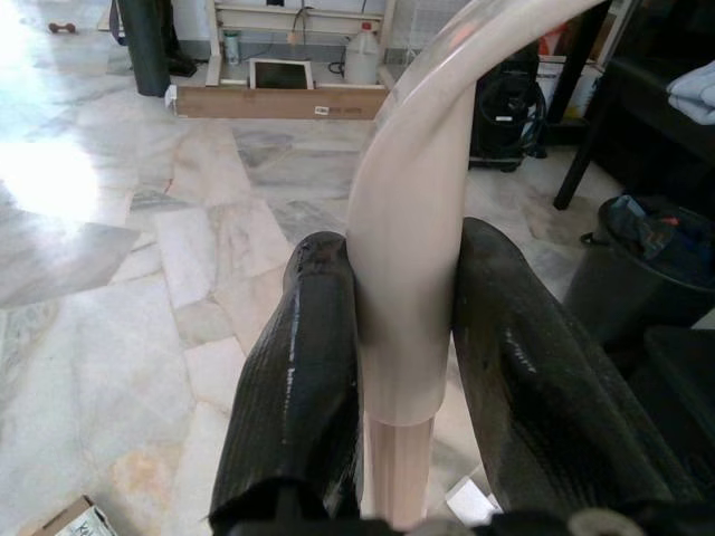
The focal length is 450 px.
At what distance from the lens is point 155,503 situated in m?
0.692

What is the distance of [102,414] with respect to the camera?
30.95 inches

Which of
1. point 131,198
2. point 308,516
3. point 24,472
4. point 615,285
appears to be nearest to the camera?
point 308,516

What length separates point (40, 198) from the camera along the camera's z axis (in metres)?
1.205

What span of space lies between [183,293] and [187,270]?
74 mm

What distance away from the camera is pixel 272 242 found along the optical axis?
3.826 feet

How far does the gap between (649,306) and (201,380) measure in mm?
882

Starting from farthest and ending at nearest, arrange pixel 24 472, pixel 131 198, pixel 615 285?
pixel 131 198
pixel 615 285
pixel 24 472

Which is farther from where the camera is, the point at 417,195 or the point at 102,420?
the point at 102,420

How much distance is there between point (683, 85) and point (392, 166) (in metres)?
1.156

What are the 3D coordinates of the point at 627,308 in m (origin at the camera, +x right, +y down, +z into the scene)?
(0.550, 0.103, 0.918)

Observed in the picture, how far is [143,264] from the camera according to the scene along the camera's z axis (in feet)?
3.478

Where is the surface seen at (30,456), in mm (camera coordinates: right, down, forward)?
(-526, 319, 725)

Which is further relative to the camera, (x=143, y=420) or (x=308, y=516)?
(x=143, y=420)

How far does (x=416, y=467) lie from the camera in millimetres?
125

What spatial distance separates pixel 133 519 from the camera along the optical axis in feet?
2.198

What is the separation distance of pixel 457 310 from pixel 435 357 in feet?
0.055

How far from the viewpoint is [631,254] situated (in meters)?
0.879

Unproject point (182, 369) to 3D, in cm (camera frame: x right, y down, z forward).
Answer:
(-33.8, 21.3, 86.7)

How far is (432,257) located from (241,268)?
1.050 m

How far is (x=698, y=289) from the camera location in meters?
0.832

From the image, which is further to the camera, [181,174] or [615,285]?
[181,174]

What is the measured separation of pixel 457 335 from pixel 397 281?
0.017 m
